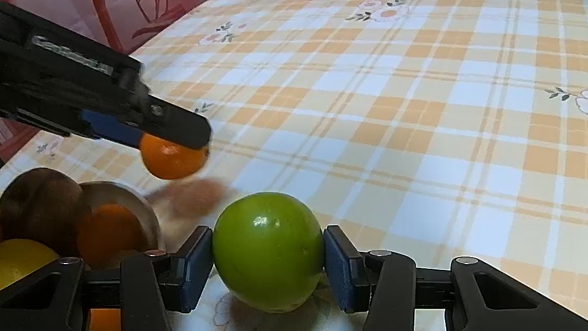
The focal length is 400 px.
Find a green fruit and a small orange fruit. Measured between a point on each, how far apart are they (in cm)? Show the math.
Green fruit: pixel (266, 237), depth ~ 12.3 cm
Small orange fruit: pixel (167, 161), depth ~ 21.5 cm
Gap in the image plane ~ 5.9 cm
Depth gap = 21.5 - 12.3 = 9.2 cm
Straight-line distance = sqrt(gap in the image plane**2 + depth gap**2) = sqrt(5.9**2 + 9.2**2) = 10.9 cm
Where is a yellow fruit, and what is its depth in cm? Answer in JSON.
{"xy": [13, 259], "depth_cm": 16.3}
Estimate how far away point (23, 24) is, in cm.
12.3
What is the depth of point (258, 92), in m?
0.32
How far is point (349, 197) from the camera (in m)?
0.20
